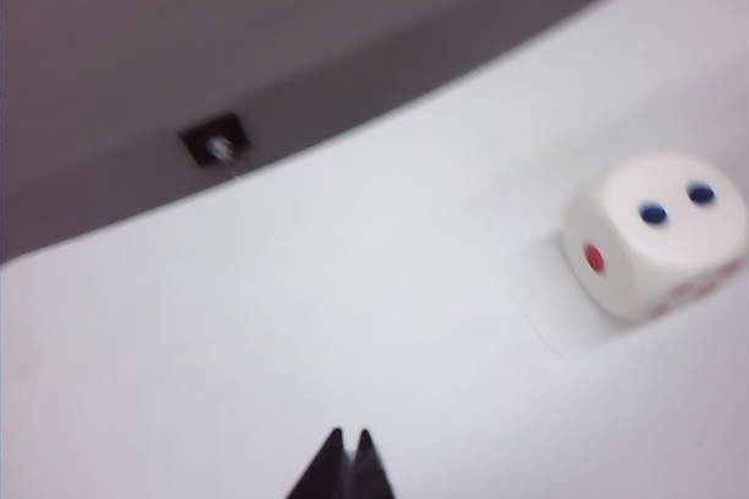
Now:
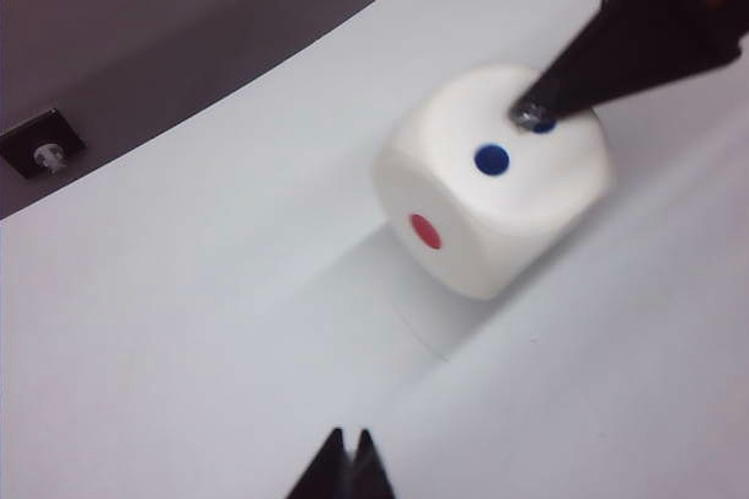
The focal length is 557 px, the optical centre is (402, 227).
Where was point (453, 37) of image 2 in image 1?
[605, 75]
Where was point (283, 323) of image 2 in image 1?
[431, 308]
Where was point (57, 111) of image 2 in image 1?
[233, 113]
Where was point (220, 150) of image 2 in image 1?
[390, 156]
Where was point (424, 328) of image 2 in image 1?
[556, 332]
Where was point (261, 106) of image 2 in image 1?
[427, 122]
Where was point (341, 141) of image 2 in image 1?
[493, 159]
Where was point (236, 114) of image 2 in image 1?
[406, 128]
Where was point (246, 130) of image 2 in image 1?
[413, 142]
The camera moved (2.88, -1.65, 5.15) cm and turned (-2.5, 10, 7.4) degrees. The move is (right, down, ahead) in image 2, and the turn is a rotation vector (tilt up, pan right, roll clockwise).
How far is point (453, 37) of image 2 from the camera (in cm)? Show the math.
Match in image 1: (605, 75)
Lens distortion: small
Without the rotation = (605, 75) rotated by (2.5, -10, -7.4) degrees = (481, 38)
Shift in x = 481 - 453 = 28 px
Pixels from centre = 481 - 402 = 79 px
Depth = (focal length * move right - pixels from centre * move ahead) / shift = (557 * 2.88 - 79 * 5.15) / 28 = (1604.16 - 406.85) / 28 = 1197.31 / 28 = 42.8 cm
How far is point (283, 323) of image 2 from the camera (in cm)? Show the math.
Match in image 1: (431, 308)
Lens distortion: small
Without the rotation = (431, 308) rotated by (2.5, -10, -7.4) degrees = (342, 286)
Shift in x = 342 - 283 = 59 px
Pixels from centre = 342 - 402 = -60 px
Depth = (focal length * move right - pixels from centre * move ahead) / shift = (557 * 2.88 - (-60) * 5.15) / 59 = (1604.16 - (-309)) / 59 = 1913.16 / 59 = 32.4 cm
